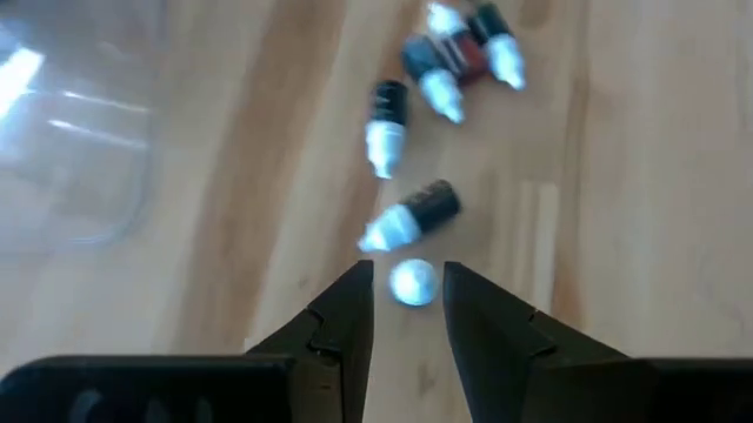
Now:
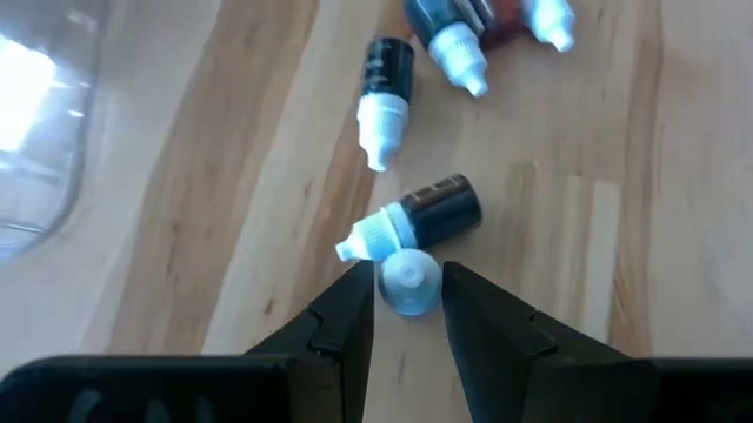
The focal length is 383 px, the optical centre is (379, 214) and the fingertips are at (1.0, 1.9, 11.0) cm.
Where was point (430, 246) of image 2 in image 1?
[425, 233]
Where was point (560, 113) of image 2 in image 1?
[516, 134]
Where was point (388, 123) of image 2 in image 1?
[392, 143]
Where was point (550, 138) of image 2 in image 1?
[508, 153]
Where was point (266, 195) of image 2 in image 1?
[298, 197]
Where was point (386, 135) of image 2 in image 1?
[390, 152]
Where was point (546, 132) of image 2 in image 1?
[506, 148]
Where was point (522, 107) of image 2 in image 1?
[489, 130]
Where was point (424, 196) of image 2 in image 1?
[420, 199]
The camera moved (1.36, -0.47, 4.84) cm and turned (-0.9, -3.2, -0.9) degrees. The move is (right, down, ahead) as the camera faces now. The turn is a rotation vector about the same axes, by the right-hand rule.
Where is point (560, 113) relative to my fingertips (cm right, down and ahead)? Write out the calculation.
Match in image 1: (516, 134)
Lens distortion: small
Without the rotation = (516, 134) rotated by (0.9, 3.2, 0.9) degrees = (542, 128)
Disparity in x = 542 - 560 = -18 px
Pixels from centre = 542 - 379 = 163 px
Depth = (focal length × move right - pixels from centre × move ahead) / disparity = (383 × 1.36 - 163 × 4.84) / (-18) = (520.88 - 788.92) / (-18) = -268.04 / (-18) = 14.9 cm
Right of the camera = (x - centre x) × depth / focal length = (560 - 379) × 14.9 / 383 = 7.0 cm
Down from the camera = (y - centre y) × depth / focal length = (113 - 214) × 14.9 / 383 = -3.9 cm
From the fingertips = (right, down, depth) - fingertips = (7.0, -3.9, 14.9) - (1.0, 1.9, 11.0) = (6.0, -5.8, 3.9) cm
If I closed now, would that point be between the fingertips? no
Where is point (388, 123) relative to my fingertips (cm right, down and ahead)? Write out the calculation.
Match in image 1: (392, 143)
Lens distortion: small
Without the rotation = (392, 143) rotated by (0.9, 3.2, 0.9) degrees = (415, 137)
Disparity in x = 415 - 388 = 27 px
Pixels from centre = 415 - 379 = 36 px
Depth = (focal length × move right - pixels from centre × move ahead) / disparity = (383 × 1.36 - 36 × 4.84) / 27 = (520.88 - 174.24) / 27 = 346.64 / 27 = 12.8 cm
Right of the camera = (x - centre x) × depth / focal length = (388 - 379) × 12.8 / 383 = 0.3 cm
Down from the camera = (y - centre y) × depth / focal length = (123 - 214) × 12.8 / 383 = -3.0 cm
From the fingertips = (right, down, depth) - fingertips = (0.3, -3.0, 12.8) - (1.0, 1.9, 11.0) = (-0.7, -4.9, 1.8) cm
If I closed now, would that point be between the fingertips? no
